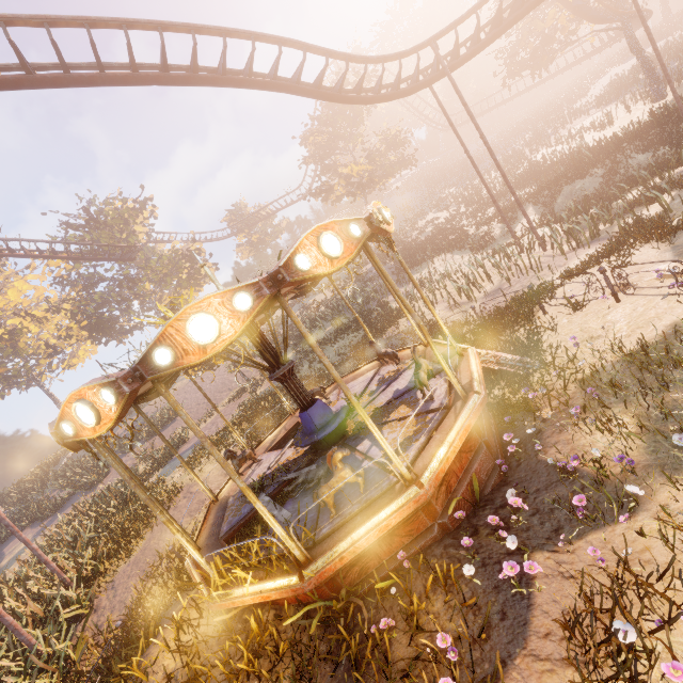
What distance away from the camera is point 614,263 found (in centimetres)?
1045

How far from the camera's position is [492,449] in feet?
21.4

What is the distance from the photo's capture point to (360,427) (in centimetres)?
795

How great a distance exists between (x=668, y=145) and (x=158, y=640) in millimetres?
27258

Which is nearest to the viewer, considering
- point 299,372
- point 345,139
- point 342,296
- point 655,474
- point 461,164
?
point 655,474

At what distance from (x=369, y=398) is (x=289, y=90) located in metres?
11.9

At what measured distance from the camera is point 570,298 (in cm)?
938

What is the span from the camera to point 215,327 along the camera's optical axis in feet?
13.4

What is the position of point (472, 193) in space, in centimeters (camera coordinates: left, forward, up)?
(-1241, 3241, 1403)

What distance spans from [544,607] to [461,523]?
66.8 inches

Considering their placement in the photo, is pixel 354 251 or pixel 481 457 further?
pixel 481 457

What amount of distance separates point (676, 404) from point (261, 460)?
9.31 meters

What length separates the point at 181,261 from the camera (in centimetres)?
3594

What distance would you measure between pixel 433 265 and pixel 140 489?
22914mm

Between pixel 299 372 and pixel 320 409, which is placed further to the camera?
pixel 299 372

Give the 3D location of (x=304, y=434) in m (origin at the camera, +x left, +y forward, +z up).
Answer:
(0.89, 8.27, -2.26)

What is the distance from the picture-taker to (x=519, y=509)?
545cm

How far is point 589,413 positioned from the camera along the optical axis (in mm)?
6402

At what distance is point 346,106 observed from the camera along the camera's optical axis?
3044 cm

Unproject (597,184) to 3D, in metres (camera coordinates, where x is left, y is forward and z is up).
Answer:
(-14.52, 19.41, 8.95)

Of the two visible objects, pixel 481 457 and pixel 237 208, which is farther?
pixel 237 208

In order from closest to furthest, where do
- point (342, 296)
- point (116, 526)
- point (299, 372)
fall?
point (342, 296) < point (116, 526) < point (299, 372)

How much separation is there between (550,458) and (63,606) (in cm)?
1377
